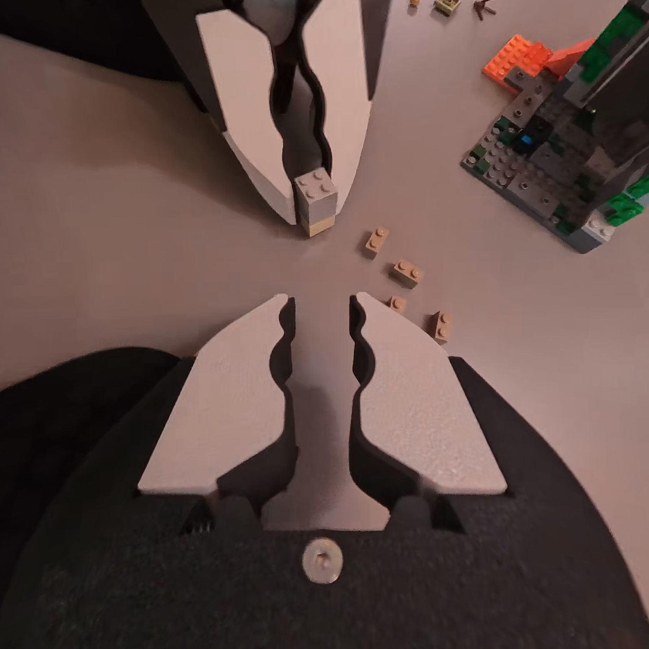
What's the camera's distance to pixel (342, 261)? Answer: 198mm
Nearer to camera: pixel (188, 469), or pixel (594, 230)? Answer: pixel (188, 469)
Determine whether pixel (434, 218) or pixel (350, 499) is closer to the camera. Answer: pixel (350, 499)
How far into the scene is pixel (66, 8), counting from the camera? Answer: 198mm
Kindly provide the distance between pixel (350, 499) and pixel (188, 469). Answer: 120mm
what depth is pixel (555, 325) at Answer: 202mm
